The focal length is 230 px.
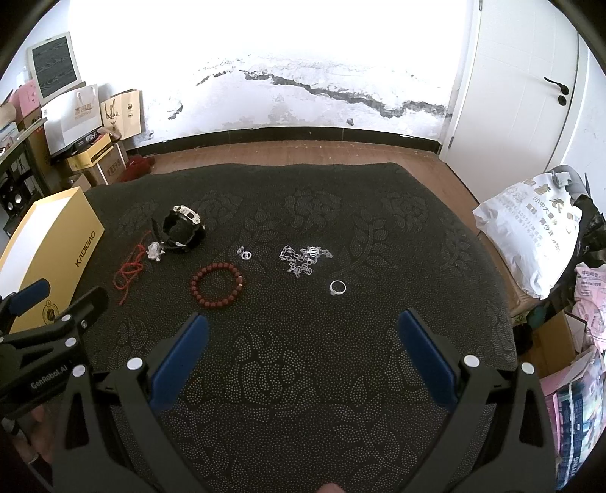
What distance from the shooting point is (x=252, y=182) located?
40.5 centimetres

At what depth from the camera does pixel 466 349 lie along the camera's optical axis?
0.213m

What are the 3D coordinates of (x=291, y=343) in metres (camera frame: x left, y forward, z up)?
(0.014, 0.227, -0.098)

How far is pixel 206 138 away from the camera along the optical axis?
1.401 metres

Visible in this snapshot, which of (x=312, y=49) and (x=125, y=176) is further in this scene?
(x=125, y=176)

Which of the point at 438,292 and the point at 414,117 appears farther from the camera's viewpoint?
the point at 414,117

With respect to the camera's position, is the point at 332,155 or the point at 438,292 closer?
the point at 438,292

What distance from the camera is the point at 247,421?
0.559 feet

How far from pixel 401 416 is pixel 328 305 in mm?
150

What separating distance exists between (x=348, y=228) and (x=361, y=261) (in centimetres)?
6.0

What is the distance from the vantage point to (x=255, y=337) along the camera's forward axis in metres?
0.229

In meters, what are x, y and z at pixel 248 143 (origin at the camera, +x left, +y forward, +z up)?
(0.392, 1.466, 0.725)

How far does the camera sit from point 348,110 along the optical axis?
1.342m

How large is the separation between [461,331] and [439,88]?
1732 millimetres

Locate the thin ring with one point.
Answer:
[337,287]

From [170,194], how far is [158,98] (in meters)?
1.377

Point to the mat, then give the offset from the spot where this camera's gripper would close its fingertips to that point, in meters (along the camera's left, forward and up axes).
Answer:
(303,379), offset (0.003, 0.074, -0.092)

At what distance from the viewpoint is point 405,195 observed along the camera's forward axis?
1.316 feet

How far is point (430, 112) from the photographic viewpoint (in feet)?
4.320
